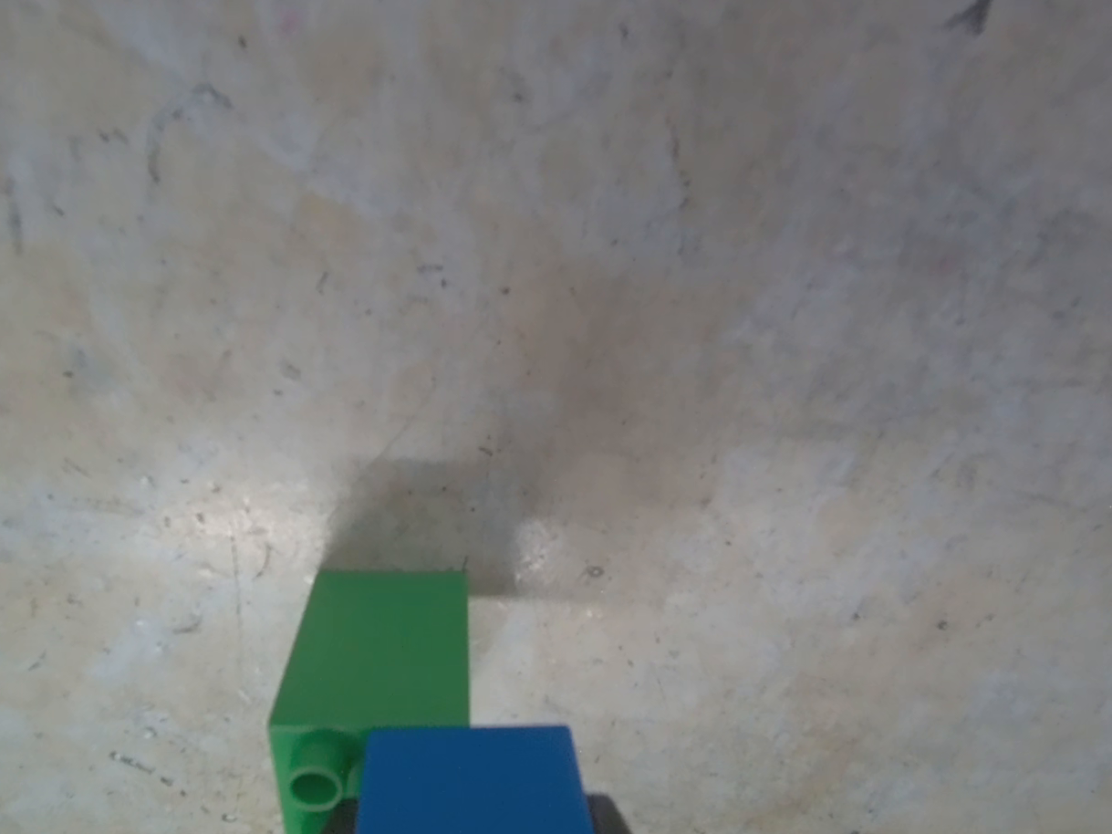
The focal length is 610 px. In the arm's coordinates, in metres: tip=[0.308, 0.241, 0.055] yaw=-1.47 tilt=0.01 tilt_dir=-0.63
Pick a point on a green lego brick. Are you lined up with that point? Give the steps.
Green lego brick: at (377, 670)
Where the gripper would land: (483, 809)
Offset right in the image ~ -0.019 m
Offset up in the image ~ 0.008 m
Image right, in the arm's axes = (cos(yaw), sin(yaw)) = (cos(-1.47), sin(-1.47)) = (0.101, -0.995)
Image up, in the arm's axes = (-sin(yaw), cos(yaw)) = (0.995, 0.101)
Move = offset right * image right + offset up * image up = -0.019 * (0.101, -0.995) + 0.008 * (0.995, 0.101) = (0.006, 0.020) m
New position = tip + move = (0.308, 0.241) + (0.006, 0.020) = (0.314, 0.261) m
Length of the move = sqrt(0.006**2 + 0.020**2) = 0.021 m
Lined up (within 0.02 m)? 0.021 >= 0.02, so no
